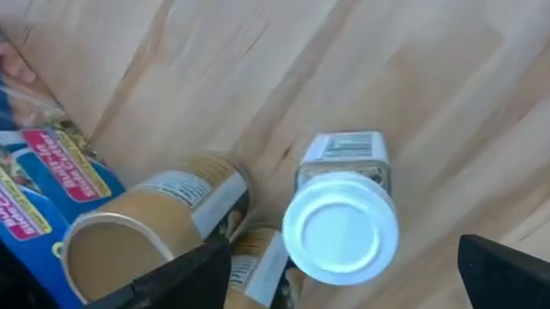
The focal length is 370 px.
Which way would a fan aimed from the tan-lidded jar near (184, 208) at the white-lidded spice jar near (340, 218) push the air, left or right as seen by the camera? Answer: right
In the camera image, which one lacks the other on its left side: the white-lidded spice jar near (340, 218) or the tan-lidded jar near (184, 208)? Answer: the tan-lidded jar
